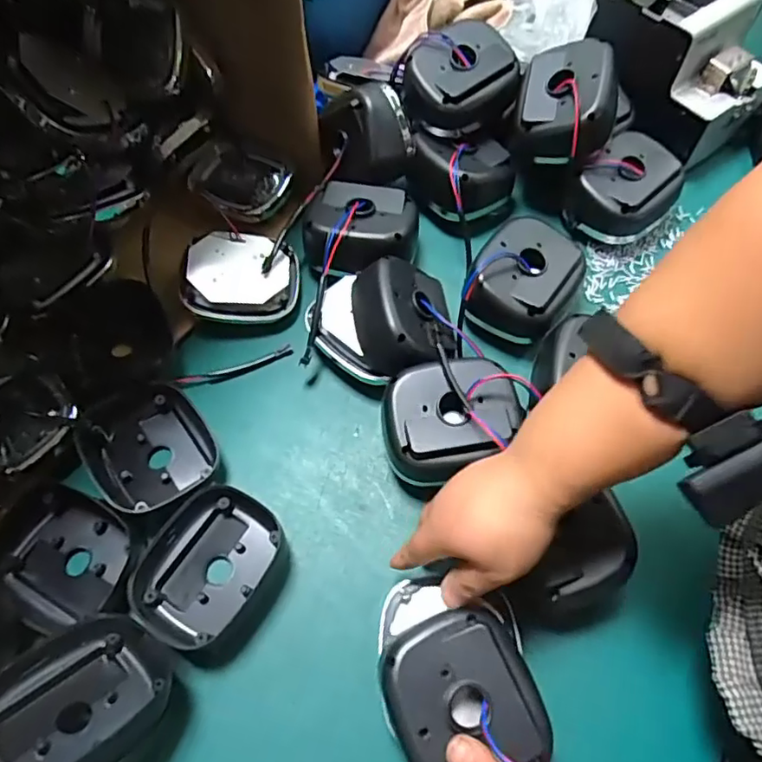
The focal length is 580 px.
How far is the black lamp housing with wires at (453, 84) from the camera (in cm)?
60.5
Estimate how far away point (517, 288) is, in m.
0.523
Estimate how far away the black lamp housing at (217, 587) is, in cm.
47.0
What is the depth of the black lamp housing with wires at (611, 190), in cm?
61.1
